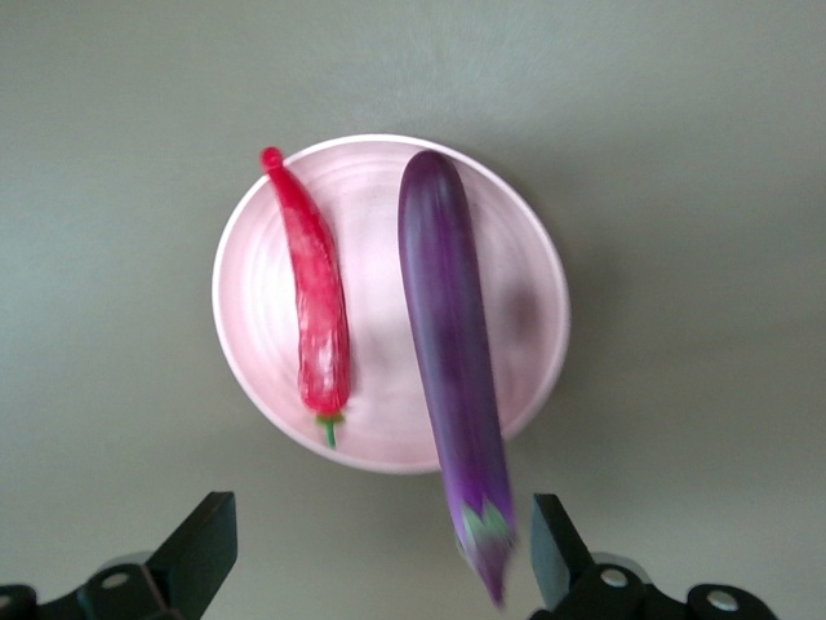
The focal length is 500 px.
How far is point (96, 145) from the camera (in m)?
0.289
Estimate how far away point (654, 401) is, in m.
0.301
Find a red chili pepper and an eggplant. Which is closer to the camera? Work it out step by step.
Red chili pepper: pixel (314, 305), depth ≈ 28.2 cm
Eggplant: pixel (451, 349), depth ≈ 24.0 cm
Compare the depths: 24.0 < 28.2
Answer: eggplant
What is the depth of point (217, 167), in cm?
28.5
